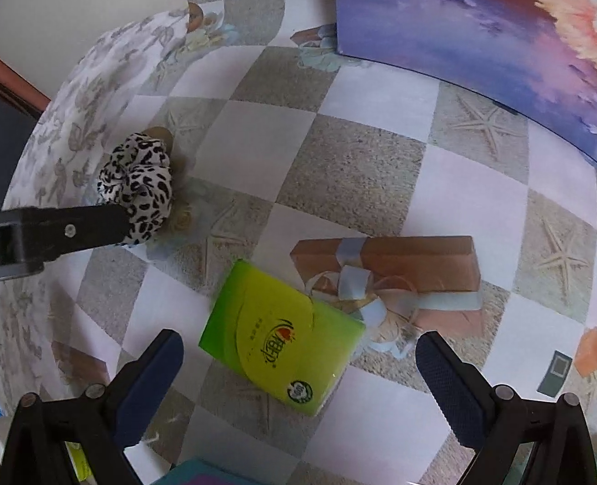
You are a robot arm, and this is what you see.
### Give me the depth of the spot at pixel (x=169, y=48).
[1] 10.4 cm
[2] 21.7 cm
[2]

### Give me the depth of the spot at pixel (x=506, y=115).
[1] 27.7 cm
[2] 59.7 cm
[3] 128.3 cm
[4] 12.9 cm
[4]

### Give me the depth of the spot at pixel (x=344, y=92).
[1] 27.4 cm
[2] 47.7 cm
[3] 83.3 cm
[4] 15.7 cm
[4]

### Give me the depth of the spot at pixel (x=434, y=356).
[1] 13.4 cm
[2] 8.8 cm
[2]

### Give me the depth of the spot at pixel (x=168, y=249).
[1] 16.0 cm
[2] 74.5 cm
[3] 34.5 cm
[1]

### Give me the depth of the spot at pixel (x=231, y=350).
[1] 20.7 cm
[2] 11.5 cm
[2]

